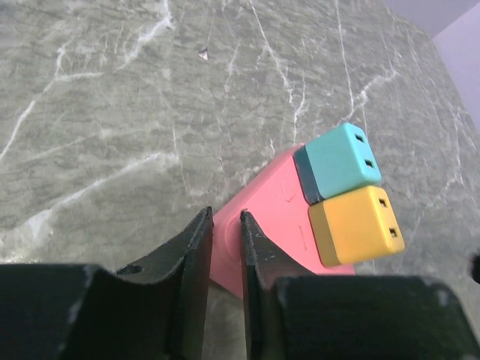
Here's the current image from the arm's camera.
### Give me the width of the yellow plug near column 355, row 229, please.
4.8 centimetres.

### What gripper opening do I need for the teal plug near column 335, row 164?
4.8 centimetres.

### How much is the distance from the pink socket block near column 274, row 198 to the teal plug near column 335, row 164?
4.4 centimetres.

